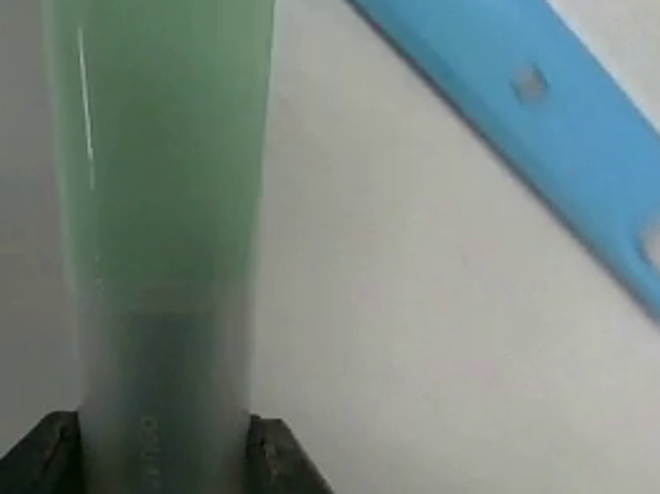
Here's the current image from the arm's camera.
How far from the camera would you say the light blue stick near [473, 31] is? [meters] Around 0.144 meters.
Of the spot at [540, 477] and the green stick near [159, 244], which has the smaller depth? The green stick near [159, 244], by the look of it.
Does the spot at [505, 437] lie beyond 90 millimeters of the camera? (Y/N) Y.
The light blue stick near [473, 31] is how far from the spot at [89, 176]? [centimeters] It comes to 5.9 centimeters.
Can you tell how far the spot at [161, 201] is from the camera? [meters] Looks like 0.122 meters.
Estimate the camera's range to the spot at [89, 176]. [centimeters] The camera is 12.1 centimeters from the spot at [89, 176].
